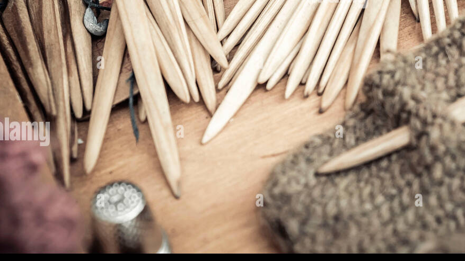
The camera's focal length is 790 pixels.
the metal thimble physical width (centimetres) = 2.1
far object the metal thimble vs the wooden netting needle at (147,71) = wooden netting needle
